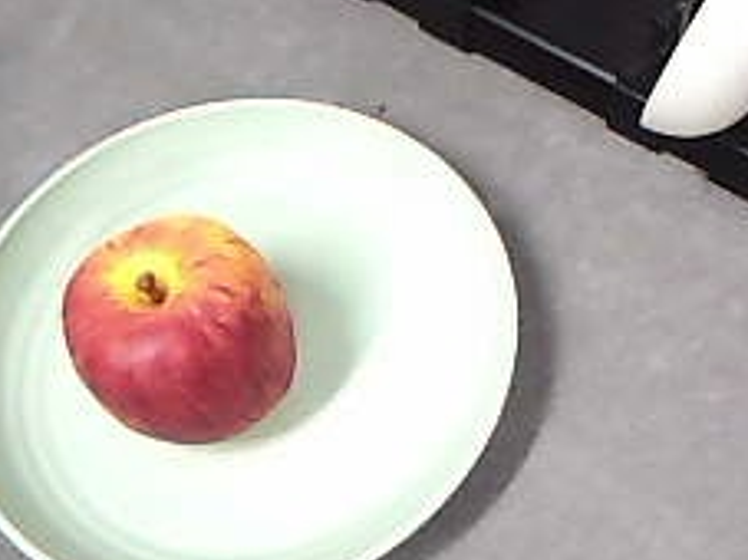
Suppose a drawer is sized exactly for the apple located at <179, 324>. Could the green plate located at <390, 261> go in it?
A) yes B) no
B
Is it a mistake to try to cover the green plate located at <390, 261> with a cloth cut exactly to the outline of the apple located at <179, 324>?
A) no B) yes
B
Should the camera pan left to bring the apple located at <179, 324> to the centre of the shot?
A) no B) yes
B
Suppose a robot drags the apple located at <179, 324> a little to the right. Relative to the image, is that toward the centre or away from the centre?
A) away from the centre B) toward the centre
B
